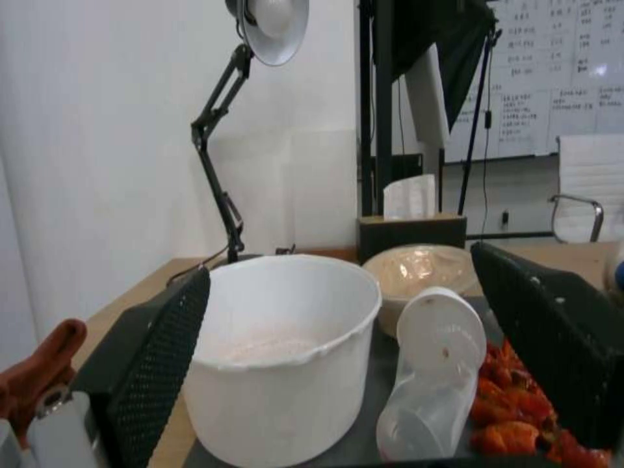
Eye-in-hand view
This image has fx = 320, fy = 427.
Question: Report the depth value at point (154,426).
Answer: 0.084 m

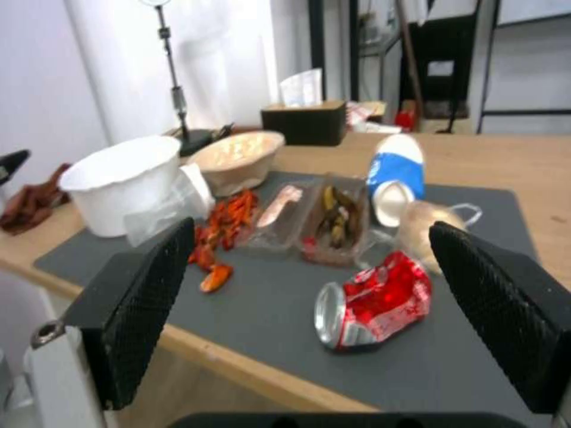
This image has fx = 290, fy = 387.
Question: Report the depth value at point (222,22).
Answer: 0.901 m

